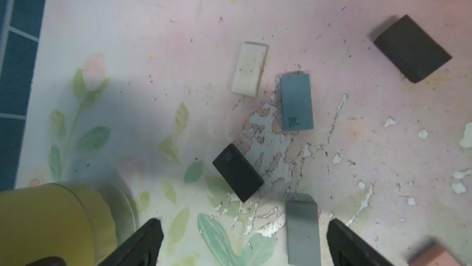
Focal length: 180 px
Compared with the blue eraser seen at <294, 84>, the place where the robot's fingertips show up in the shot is lower.
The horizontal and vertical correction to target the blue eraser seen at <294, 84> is 41 millimetres to the right and 44 millimetres up.
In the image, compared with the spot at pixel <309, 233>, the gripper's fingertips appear higher.
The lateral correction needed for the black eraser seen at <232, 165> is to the left.
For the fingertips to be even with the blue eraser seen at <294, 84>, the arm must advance 81 millimetres.
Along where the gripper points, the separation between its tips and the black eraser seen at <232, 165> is 58 millimetres.
